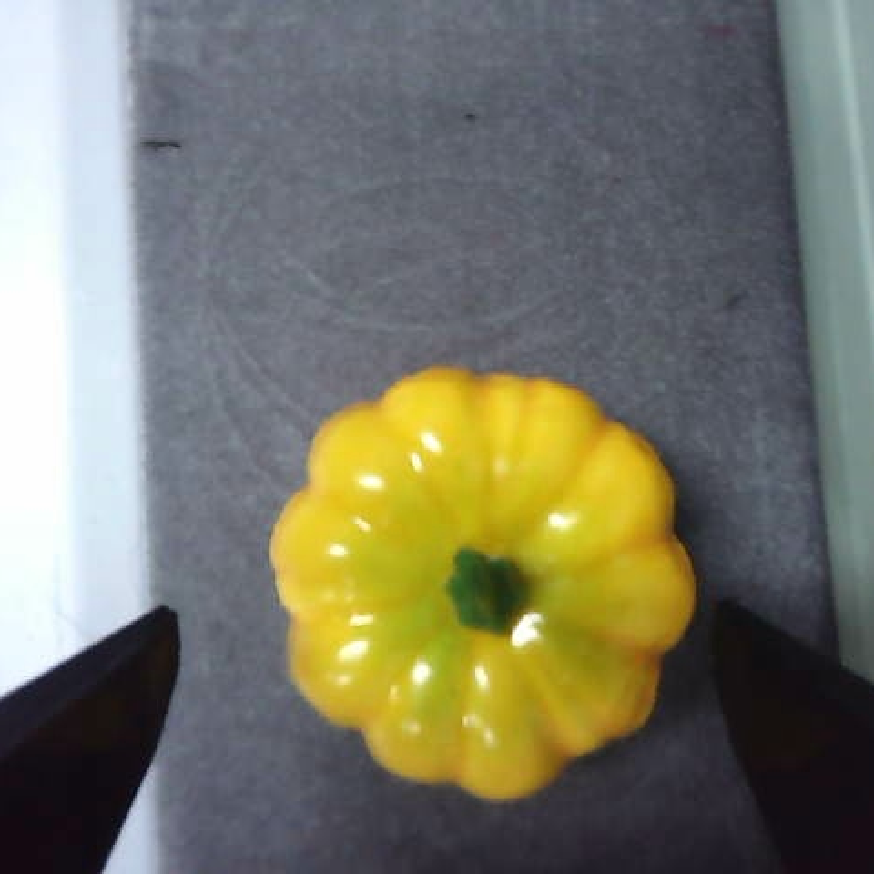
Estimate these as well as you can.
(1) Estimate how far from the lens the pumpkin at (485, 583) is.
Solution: 137 mm
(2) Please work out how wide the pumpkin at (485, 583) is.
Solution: 72 mm
